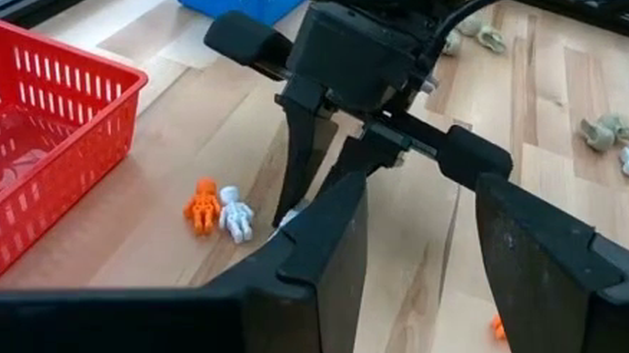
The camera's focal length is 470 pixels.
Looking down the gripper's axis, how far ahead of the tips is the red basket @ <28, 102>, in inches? The red basket @ <28, 102>: 7.3 in.
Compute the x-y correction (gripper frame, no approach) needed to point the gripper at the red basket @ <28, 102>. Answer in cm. You'd move 24.0 cm to the left and 4.1 cm down.
